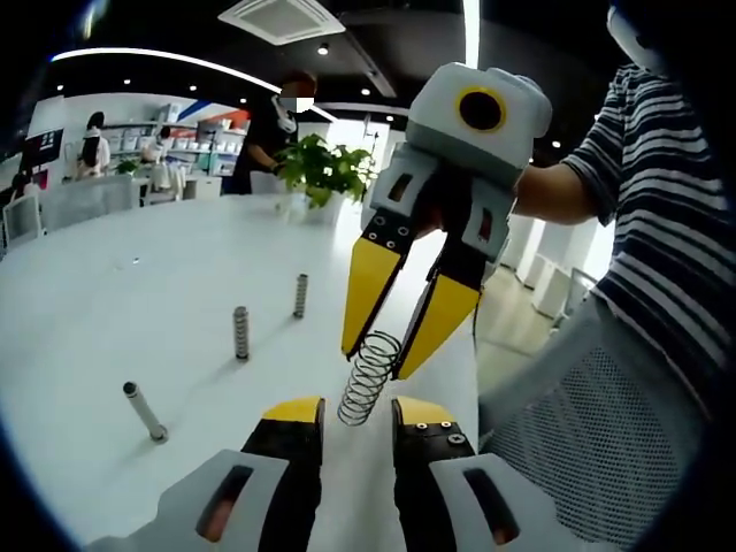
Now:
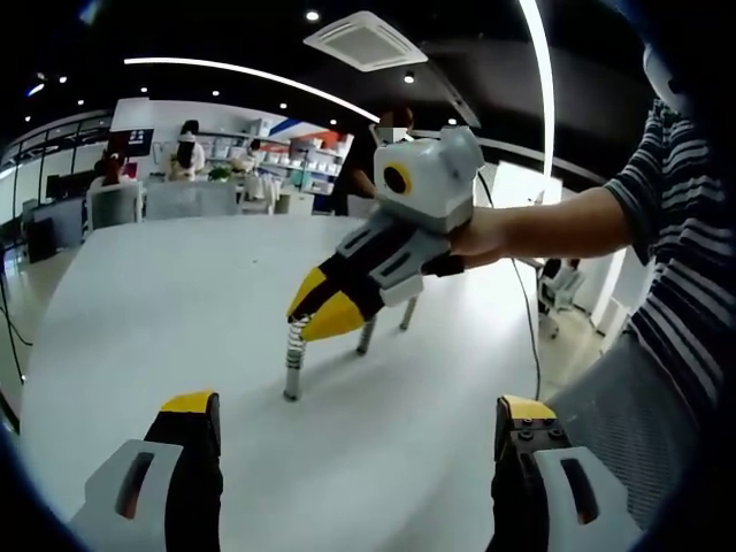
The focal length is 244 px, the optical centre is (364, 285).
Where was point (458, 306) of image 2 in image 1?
hidden
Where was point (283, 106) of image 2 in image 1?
[193, 88]
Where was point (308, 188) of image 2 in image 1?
[217, 170]
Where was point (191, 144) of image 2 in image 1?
[96, 139]
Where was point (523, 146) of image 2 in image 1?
hidden
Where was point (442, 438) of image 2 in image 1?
[361, 469]
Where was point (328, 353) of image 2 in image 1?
[201, 367]
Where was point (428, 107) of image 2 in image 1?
[341, 79]
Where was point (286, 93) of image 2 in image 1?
[197, 74]
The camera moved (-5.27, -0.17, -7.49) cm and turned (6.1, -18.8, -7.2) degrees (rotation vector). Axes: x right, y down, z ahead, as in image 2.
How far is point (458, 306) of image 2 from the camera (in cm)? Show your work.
Match in image 1: hidden, so can't triangulate
Depth ≈ 51.5 cm
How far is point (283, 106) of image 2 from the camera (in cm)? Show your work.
Match in image 1: (193, 88)
Lens distortion: too large to triangulate
Depth ≈ 394.6 cm
